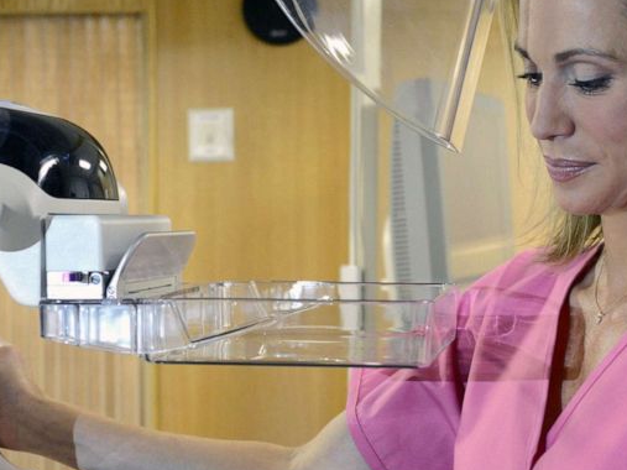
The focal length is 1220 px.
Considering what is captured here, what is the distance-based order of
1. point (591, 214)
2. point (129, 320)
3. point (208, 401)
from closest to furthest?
1. point (129, 320)
2. point (591, 214)
3. point (208, 401)

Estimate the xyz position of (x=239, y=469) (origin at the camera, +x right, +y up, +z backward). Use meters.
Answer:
(-0.07, -0.21, -1.08)

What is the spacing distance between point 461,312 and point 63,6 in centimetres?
291

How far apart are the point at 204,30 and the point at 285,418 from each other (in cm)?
119

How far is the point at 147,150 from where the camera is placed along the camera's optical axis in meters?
3.68

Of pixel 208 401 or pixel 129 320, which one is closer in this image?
pixel 129 320

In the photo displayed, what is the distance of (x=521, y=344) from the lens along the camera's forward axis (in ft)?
3.27

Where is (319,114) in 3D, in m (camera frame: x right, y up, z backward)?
(0.02, 0.36, -3.66)

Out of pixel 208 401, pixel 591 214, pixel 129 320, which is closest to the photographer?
pixel 129 320

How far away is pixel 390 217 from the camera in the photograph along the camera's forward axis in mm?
2430

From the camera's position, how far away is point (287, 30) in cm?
365

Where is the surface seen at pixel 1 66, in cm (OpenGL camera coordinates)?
(-93, 50, -370)

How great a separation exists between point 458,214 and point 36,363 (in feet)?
5.93

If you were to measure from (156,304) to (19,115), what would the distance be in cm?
16

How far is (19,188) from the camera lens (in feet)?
2.65

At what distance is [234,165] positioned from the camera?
12.1 feet

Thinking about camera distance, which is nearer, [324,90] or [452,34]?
[452,34]

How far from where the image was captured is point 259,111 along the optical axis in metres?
3.68

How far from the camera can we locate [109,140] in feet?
12.1

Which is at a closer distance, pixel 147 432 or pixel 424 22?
pixel 424 22

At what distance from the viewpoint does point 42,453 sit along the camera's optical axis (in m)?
1.07

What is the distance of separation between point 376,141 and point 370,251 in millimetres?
235

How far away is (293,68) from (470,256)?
1.49 meters
